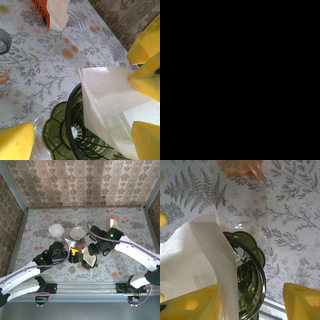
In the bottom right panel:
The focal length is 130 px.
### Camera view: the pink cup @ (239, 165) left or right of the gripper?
Left, I think.

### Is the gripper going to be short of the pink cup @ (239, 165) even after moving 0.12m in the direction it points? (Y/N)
Y

